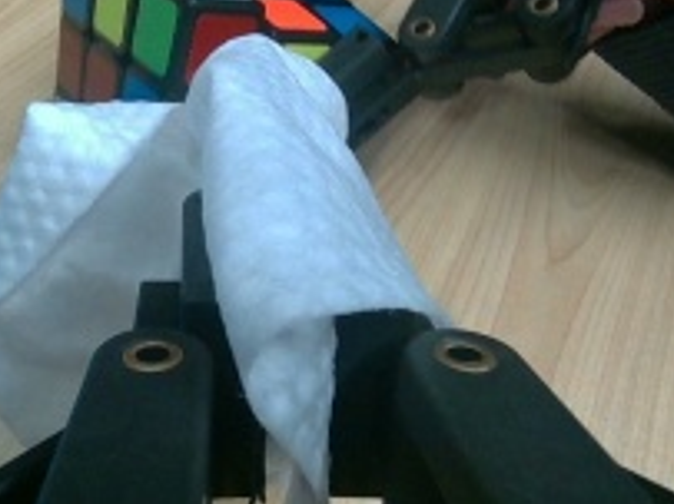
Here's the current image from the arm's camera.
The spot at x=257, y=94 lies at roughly 0.10 m from the camera.
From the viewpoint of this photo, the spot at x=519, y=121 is 0.29 m away.
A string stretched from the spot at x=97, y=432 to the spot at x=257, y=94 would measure 0.05 m.
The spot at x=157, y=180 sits 0.10 m from the camera.
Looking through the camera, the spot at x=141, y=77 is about 0.16 m away.
